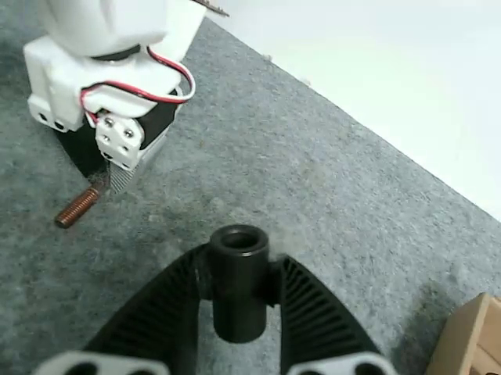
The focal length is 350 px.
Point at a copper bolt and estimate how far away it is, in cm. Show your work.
Position in the image: (82, 203)
Edges: (58, 226), (97, 189)
Apparent span = √((97 − 58)² + (226 − 189)²) = 54 px
Real span ≈ 3.2 cm
Distance from the camera = focal length × real span ÷ apparent span = 350 × 3.2 ÷ 54 = 20.7 cm
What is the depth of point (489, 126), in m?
0.385
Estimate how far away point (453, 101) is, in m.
0.392
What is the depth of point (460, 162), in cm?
41.4
